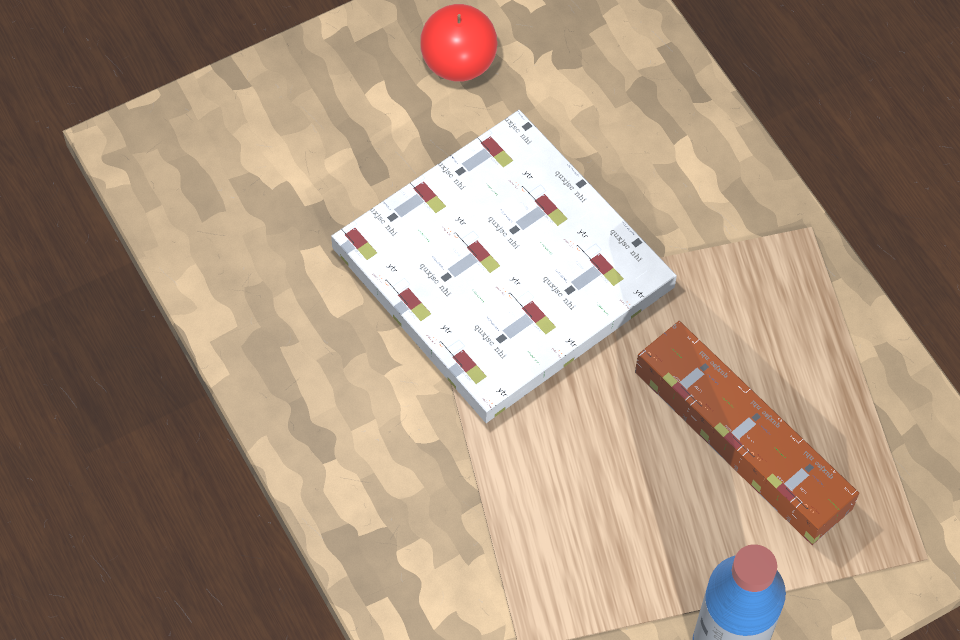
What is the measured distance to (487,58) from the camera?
6.248ft

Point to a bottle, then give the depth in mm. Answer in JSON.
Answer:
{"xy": [742, 598], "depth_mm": 1577}

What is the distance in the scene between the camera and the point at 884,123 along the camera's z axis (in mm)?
2725

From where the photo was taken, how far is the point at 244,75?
193.8 cm

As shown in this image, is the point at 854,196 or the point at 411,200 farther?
the point at 854,196

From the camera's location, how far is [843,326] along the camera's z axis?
183.3 centimetres

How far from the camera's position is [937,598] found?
1.73m

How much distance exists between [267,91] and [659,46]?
13.34 inches

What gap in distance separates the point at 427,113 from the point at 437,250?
149 mm

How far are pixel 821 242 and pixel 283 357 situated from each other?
452mm

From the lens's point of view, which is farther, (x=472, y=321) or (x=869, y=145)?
(x=869, y=145)

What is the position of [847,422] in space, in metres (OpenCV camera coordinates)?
(0.290, 0.081, 1.793)

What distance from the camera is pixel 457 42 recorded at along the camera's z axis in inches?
74.36

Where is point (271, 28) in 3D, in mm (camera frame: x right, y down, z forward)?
(-255, -356, 2775)

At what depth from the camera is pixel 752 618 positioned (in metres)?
1.59

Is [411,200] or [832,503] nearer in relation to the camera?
[832,503]

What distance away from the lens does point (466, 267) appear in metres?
1.83

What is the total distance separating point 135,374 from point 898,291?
878 millimetres
